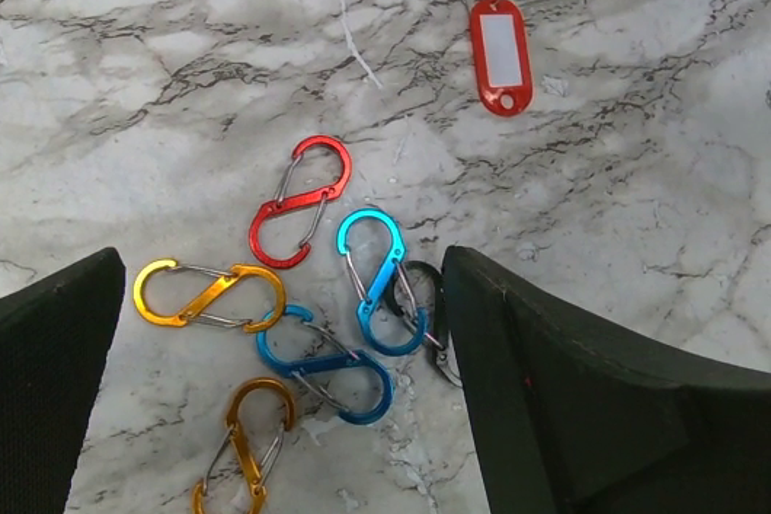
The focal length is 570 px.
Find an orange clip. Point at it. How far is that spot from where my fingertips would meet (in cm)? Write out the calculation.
Where the fingertips would meet: at (283, 260), depth ≈ 14.9 cm
Orange clip: at (255, 472), depth ≈ 18.4 cm
Forward = object depth - fingertip depth = 18.4 - 14.9 = 3.5 cm
Right of the fingertips ≈ -1.1 cm
Down from the fingertips ≈ 7.3 cm
Distance = √(forward² + right² + down²) = √(3.5² + (-1.1)² + 7.3²) = 8.2 cm
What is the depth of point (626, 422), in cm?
6.6
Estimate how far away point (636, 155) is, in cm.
22.7
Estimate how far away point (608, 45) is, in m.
0.234
